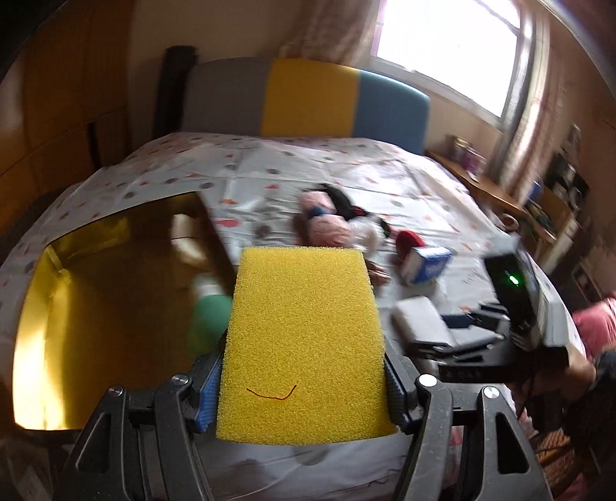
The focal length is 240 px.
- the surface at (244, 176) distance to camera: 47.7 centimeters
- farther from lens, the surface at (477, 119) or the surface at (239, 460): The surface at (477, 119)
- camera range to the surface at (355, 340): 9.6 centimeters
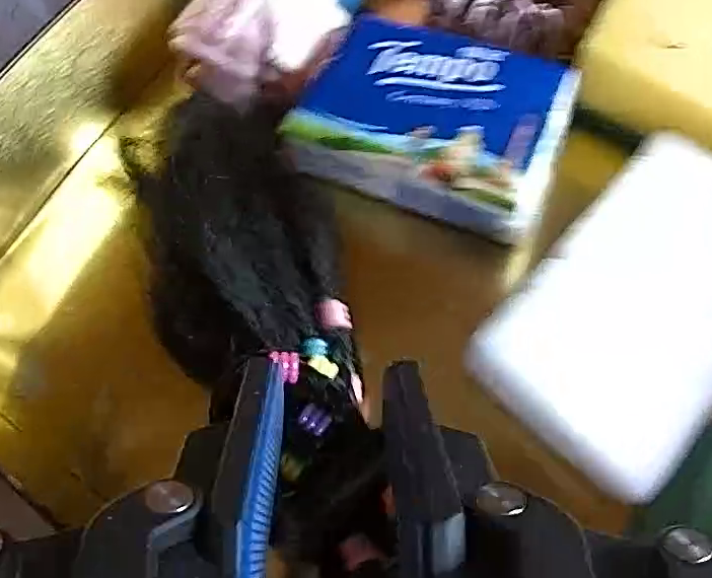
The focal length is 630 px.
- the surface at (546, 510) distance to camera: 7.8 centimeters
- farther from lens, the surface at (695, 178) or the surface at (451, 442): The surface at (695, 178)
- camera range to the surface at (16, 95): 16.6 centimeters
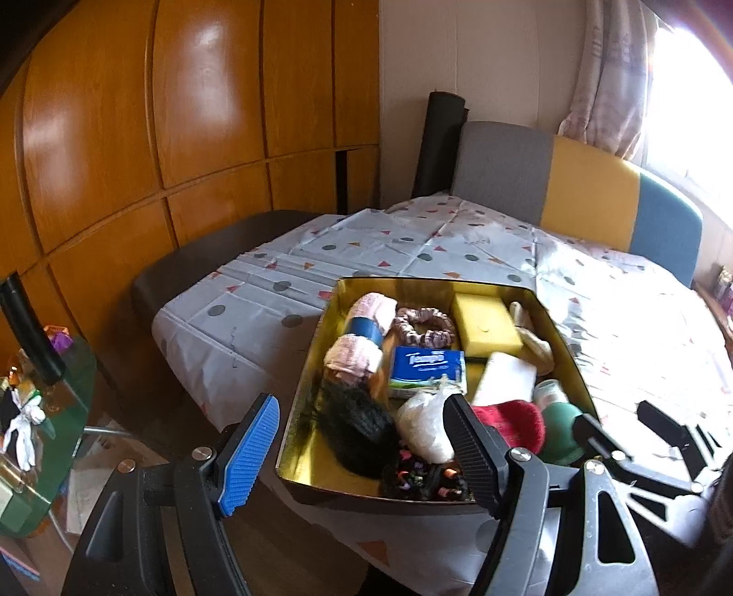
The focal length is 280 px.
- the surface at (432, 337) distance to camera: 31.4 centimeters
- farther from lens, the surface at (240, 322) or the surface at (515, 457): The surface at (240, 322)
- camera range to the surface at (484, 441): 7.7 centimeters
